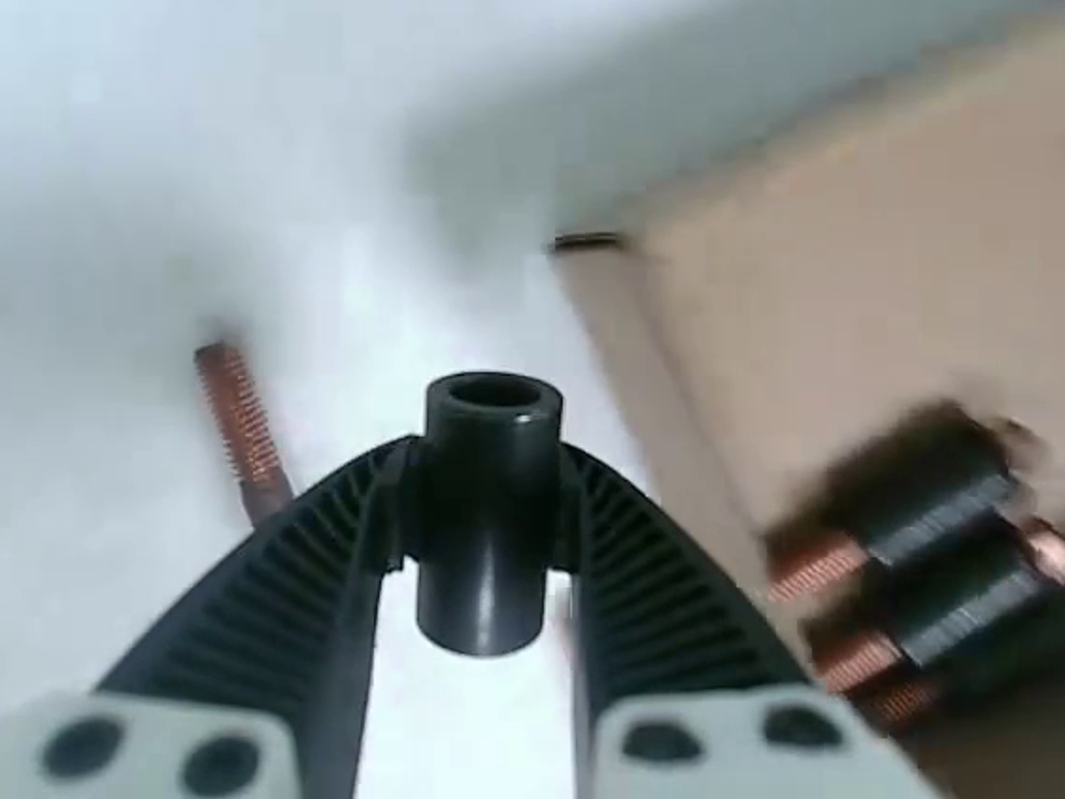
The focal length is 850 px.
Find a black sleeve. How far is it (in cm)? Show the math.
Location: (491, 544)
Opposite edges: (463, 655), (498, 372)
Size in the image = √((498 - 463)² + (655 - 372)²) = 285 px
Actual size ≈ 4.4 cm
Distance = focal length × actual size / size in the image = 850 × 4.4 / 285 = 13.1 cm
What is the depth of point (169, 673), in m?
0.086
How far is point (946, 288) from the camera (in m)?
0.193
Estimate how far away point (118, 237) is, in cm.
16.1
